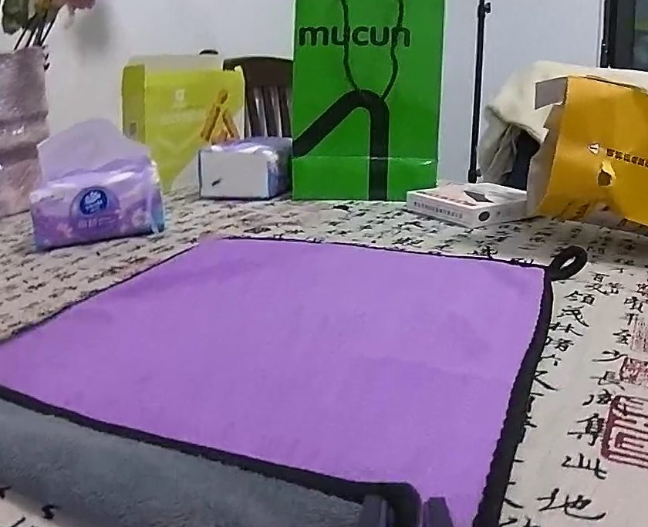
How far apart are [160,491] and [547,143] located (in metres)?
0.484

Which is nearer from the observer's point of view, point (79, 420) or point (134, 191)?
point (79, 420)

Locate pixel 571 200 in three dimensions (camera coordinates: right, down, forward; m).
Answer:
(0.206, -0.060, 0.455)

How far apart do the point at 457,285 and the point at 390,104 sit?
0.348 metres

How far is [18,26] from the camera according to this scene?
706mm

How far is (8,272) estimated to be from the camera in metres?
0.487

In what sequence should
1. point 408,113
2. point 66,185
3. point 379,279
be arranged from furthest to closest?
point 408,113, point 66,185, point 379,279

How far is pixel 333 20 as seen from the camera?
645 millimetres

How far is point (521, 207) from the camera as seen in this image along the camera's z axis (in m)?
0.599

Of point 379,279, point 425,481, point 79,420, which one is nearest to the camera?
point 425,481

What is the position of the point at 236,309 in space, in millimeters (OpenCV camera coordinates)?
(-55, 27, 354)

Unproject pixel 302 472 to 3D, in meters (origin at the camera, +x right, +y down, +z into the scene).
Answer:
(-0.007, 0.064, 0.170)

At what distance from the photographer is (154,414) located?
239mm

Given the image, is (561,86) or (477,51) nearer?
(561,86)

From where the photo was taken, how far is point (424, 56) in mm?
642

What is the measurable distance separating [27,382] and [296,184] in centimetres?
47.6

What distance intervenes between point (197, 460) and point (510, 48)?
6.444 ft

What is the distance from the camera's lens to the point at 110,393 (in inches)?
10.16

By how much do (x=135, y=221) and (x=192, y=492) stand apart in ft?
1.443

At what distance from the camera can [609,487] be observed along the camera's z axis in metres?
0.184

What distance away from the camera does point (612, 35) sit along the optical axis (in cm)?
181.5

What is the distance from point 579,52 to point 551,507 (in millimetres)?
2015

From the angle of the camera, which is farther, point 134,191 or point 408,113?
point 408,113
